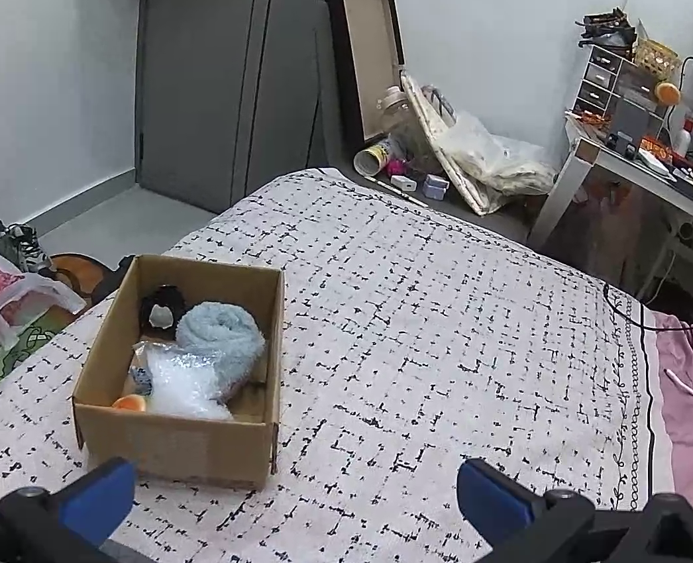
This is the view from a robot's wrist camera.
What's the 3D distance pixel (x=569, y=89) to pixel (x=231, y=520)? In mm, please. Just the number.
1223
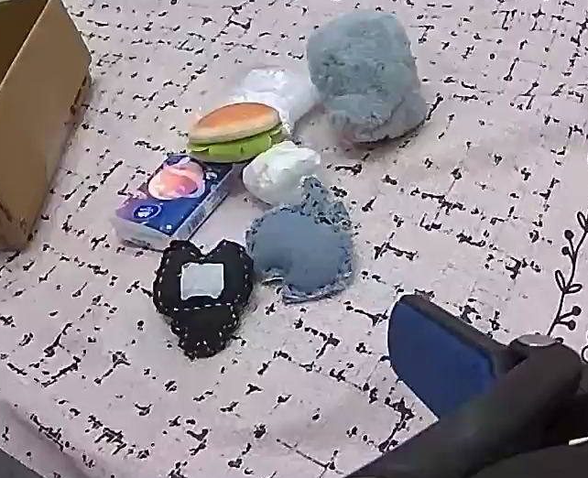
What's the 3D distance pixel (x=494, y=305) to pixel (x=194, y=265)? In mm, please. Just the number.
168
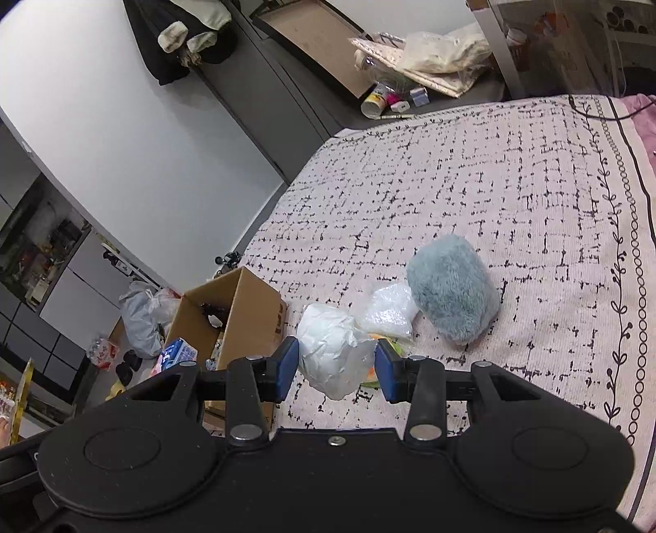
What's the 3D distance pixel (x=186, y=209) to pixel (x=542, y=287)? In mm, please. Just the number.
1516
